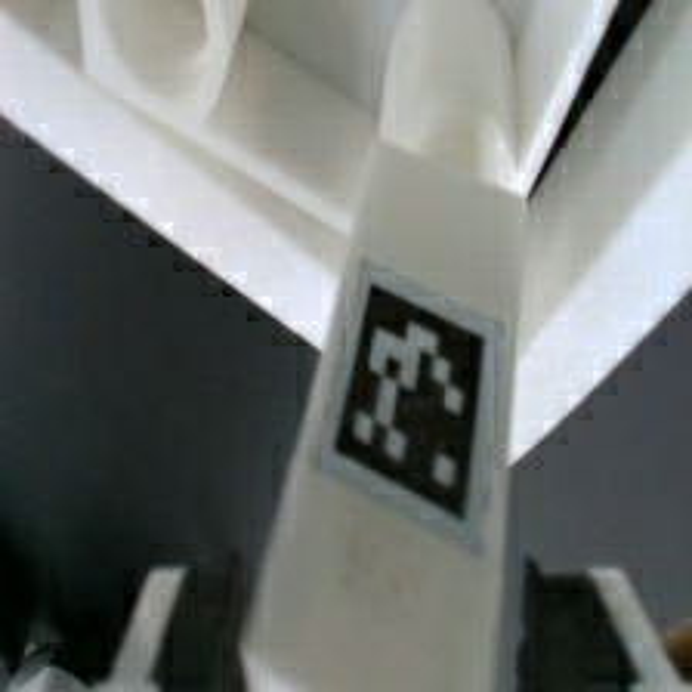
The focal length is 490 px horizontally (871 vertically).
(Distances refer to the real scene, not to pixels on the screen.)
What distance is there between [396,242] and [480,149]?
3.5 cm

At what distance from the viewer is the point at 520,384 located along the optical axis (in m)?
0.137

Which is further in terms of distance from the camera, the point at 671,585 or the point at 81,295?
the point at 671,585

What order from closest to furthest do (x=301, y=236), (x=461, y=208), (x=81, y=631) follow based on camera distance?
(x=461, y=208), (x=301, y=236), (x=81, y=631)

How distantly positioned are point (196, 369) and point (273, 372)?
3.7cm

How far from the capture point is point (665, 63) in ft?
0.347

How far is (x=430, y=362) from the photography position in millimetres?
73

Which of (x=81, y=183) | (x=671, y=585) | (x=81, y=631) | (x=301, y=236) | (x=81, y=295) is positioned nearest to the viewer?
(x=301, y=236)

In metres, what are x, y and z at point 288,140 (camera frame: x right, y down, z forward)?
(-0.015, -0.028, 0.121)

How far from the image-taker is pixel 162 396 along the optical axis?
0.233 m

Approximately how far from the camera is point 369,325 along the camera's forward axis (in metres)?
0.074

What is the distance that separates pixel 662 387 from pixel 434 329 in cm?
13.7

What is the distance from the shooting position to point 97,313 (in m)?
0.211

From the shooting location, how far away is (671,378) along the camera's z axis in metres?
0.169

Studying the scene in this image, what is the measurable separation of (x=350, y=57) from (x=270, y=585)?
0.299ft

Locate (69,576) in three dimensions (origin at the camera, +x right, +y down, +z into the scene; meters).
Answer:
(-0.216, 0.102, 0.377)

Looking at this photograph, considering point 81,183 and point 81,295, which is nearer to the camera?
point 81,183

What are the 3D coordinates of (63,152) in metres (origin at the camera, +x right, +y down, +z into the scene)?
(-0.073, -0.027, 0.125)

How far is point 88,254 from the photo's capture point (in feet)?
0.637

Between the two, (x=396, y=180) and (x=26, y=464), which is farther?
(x=26, y=464)

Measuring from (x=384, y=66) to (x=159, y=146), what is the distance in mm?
58

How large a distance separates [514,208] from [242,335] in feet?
0.443

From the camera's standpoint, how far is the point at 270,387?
0.702ft
